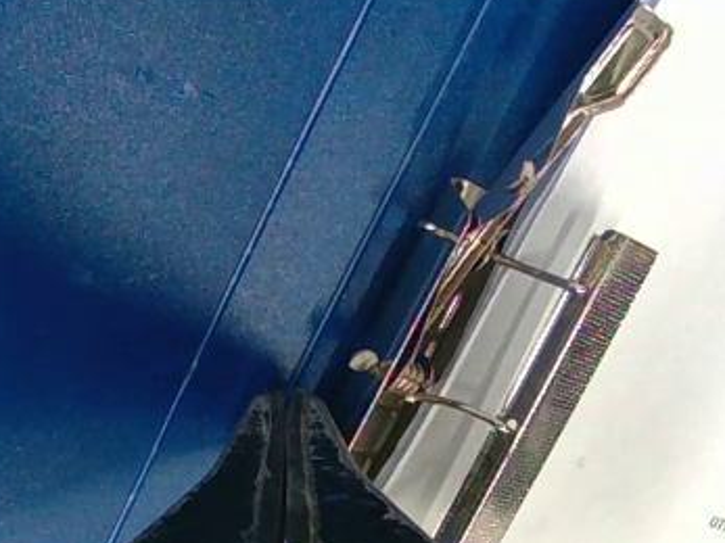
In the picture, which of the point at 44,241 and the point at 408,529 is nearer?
the point at 408,529

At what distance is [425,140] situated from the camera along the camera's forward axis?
14.7cm

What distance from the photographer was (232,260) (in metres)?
0.139

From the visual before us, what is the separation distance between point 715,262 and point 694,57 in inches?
1.59

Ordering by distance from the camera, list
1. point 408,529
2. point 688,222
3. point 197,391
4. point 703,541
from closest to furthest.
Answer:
1. point 408,529
2. point 197,391
3. point 688,222
4. point 703,541

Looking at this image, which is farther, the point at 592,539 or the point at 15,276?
the point at 592,539

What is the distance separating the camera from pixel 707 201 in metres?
0.169

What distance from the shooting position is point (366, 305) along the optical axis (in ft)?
0.502

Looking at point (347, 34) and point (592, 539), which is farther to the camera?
point (592, 539)

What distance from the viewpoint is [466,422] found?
15.0 centimetres

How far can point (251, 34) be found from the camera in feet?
0.425

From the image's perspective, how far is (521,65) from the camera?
0.150 meters

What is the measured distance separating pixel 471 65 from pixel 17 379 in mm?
85

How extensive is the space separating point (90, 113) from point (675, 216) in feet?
0.340

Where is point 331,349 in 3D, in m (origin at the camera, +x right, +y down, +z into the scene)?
(-0.006, 0.013, 0.152)

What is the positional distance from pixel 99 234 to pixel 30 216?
10 mm

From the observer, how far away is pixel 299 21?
132 millimetres

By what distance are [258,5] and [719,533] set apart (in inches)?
6.16

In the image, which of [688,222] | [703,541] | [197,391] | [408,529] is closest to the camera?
[408,529]

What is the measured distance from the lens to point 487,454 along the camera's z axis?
148mm

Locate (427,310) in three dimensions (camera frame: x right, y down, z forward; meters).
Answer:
(0.010, 0.006, 0.146)

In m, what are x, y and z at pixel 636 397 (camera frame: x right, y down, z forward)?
(0.053, 0.025, 0.180)
